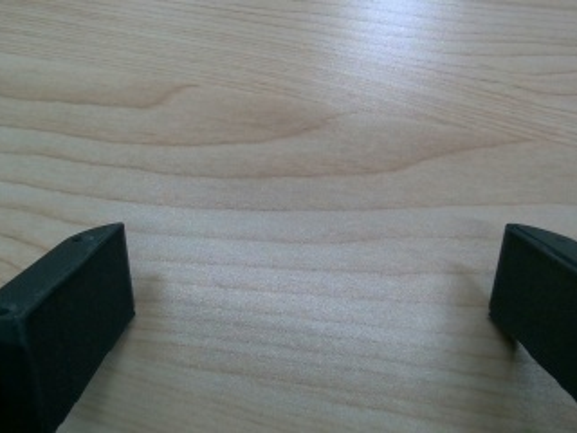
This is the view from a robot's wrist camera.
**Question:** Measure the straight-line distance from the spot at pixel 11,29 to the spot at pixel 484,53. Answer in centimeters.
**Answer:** 17.4 centimeters.

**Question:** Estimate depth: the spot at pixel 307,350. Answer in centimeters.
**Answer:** 9.4 centimeters.

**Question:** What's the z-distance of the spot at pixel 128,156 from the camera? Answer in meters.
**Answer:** 0.118 meters.

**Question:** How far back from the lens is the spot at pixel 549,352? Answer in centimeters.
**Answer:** 7.2 centimeters.

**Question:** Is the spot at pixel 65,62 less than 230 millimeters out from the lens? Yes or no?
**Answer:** Yes.

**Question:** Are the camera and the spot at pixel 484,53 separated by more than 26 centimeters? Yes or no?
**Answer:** No.

